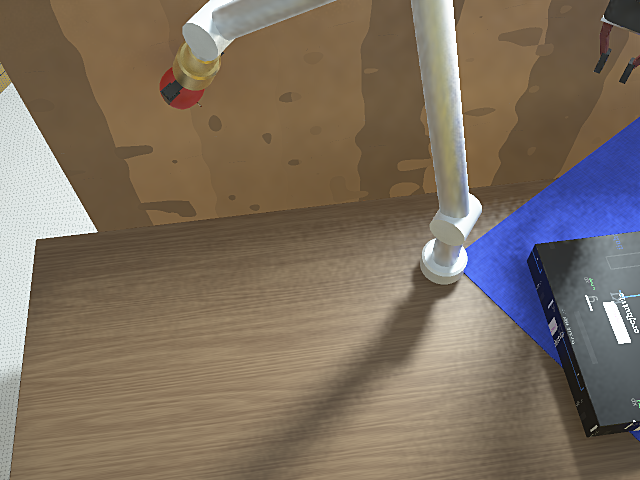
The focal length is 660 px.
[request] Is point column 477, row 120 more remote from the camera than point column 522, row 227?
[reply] Yes.
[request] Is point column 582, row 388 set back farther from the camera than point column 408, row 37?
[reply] No.
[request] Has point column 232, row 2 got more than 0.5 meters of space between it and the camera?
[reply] Yes.
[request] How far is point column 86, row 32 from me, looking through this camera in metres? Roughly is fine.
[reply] 1.07 meters.
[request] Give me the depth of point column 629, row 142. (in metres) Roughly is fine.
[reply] 1.21 meters.
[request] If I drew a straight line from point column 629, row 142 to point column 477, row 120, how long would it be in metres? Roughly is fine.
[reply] 0.30 meters.
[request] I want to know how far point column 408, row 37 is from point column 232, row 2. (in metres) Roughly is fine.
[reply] 0.46 meters.
